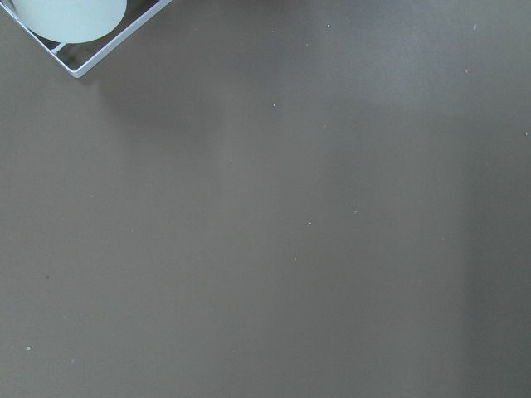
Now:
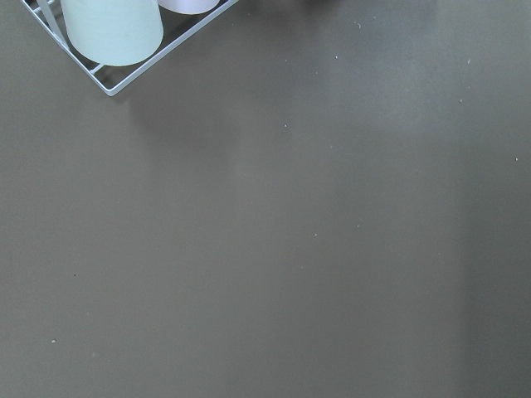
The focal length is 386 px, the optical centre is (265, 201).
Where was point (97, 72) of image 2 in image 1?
[59, 52]
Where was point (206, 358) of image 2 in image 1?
[194, 359]
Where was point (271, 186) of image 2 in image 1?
[260, 172]
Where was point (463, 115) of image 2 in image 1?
[469, 87]
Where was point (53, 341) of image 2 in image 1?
[28, 348]
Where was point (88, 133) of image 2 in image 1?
[54, 120]
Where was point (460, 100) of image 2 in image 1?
[466, 71]
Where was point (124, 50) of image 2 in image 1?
[79, 25]
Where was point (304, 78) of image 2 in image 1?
[294, 51]
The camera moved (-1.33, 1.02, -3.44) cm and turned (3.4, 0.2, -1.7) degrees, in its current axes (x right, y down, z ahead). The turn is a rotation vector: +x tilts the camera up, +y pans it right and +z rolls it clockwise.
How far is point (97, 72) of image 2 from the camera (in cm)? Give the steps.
In image 1: (59, 52)
Lens distortion: small
With the camera's turn undone = (59, 52) rotated by (-3.4, -0.2, 1.7) degrees = (66, 72)
Shift in x = 66 - 97 = -31 px
Pixels from centre = 66 - 265 = -199 px
Depth = (focal length * move right - pixels from centre * move ahead) / shift = (386 * (-1.33) - (-199) * (-3.44)) / (-31) = (-513.38 - 684.56) / (-31) = -1197.94 / (-31) = 38.6 cm
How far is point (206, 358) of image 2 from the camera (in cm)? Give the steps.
In image 1: (194, 359)
Lens distortion: small
With the camera's turn undone = (194, 359) rotated by (-3.4, -0.2, 1.7) degrees = (186, 384)
Shift in y = 384 - 358 = 26 px
Pixels from centre = 384 - 201 = 183 px
Depth = (focal length * move down - pixels from centre * move ahead) / shift = (386 * 1.02 - 183 * (-3.44)) / 26 = (393.72 - (-629.52)) / 26 = 1023.24 / 26 = 39.4 cm
